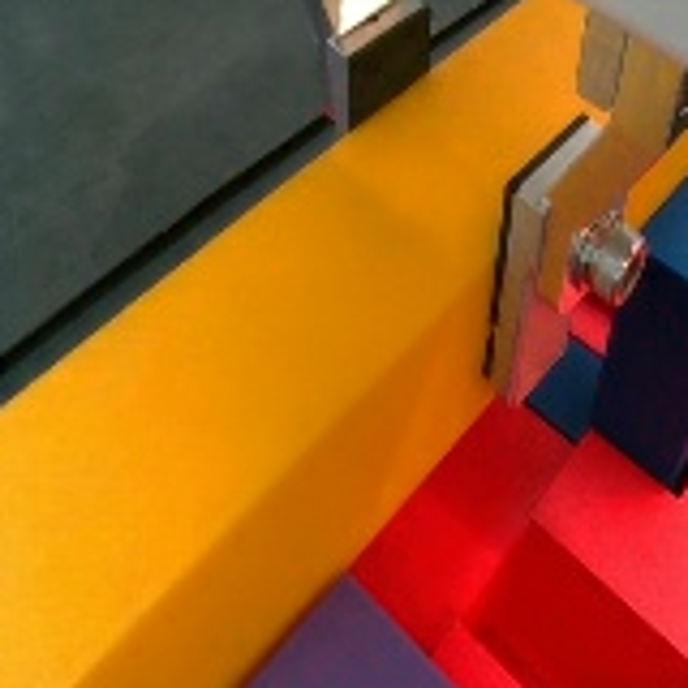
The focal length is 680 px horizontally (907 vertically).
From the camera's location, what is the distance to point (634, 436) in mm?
196

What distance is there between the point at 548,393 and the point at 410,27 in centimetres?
12.7

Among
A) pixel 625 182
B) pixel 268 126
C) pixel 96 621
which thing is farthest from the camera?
pixel 268 126

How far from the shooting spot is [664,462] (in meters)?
0.19

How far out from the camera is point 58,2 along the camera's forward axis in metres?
0.34

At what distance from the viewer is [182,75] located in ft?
1.19

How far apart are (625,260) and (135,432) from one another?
0.08 meters

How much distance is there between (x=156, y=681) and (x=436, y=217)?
2.87 inches

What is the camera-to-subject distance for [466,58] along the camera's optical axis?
0.482ft

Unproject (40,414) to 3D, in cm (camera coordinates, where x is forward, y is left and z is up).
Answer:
(10.4, 4.5, -0.8)

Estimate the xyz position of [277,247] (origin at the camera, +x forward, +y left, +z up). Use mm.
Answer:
(119, 11, 12)

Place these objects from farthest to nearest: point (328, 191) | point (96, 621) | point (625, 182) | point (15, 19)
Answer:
point (15, 19)
point (328, 191)
point (625, 182)
point (96, 621)

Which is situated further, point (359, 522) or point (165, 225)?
point (165, 225)

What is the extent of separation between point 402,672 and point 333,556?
0.02 metres

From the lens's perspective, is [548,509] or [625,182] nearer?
[625,182]

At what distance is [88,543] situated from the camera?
0.09 meters

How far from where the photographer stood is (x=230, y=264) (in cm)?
11.8

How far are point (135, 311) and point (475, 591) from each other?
12.1cm

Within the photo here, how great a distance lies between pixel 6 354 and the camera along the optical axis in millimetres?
323

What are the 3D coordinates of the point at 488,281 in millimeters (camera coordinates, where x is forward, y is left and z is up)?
(117, -25, 8)

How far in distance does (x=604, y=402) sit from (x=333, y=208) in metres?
0.12

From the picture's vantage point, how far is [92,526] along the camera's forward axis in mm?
93

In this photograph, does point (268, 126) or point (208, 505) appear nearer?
point (208, 505)
